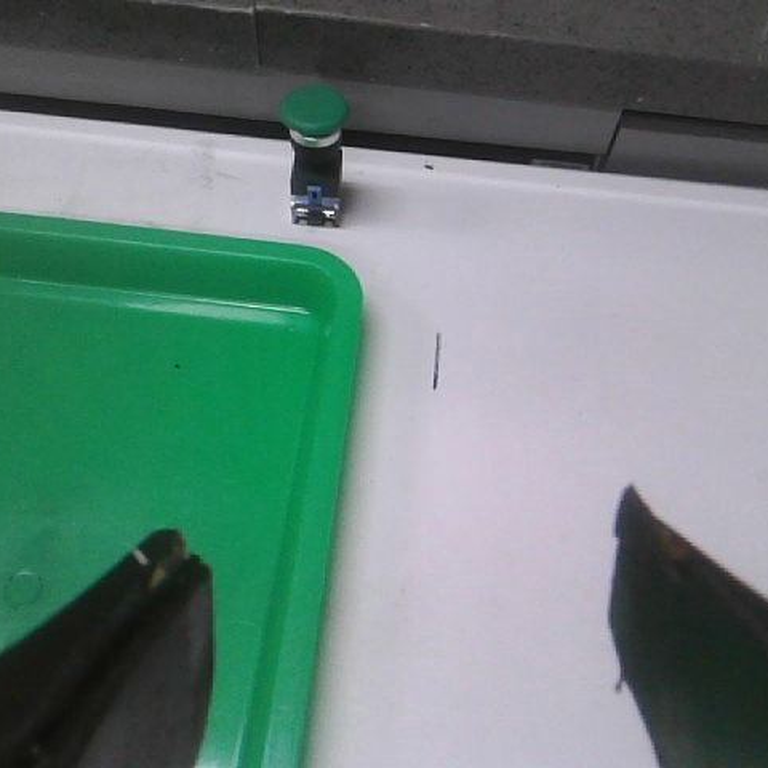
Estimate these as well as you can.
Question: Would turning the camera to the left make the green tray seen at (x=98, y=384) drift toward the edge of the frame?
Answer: no

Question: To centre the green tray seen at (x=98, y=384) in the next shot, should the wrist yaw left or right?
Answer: left

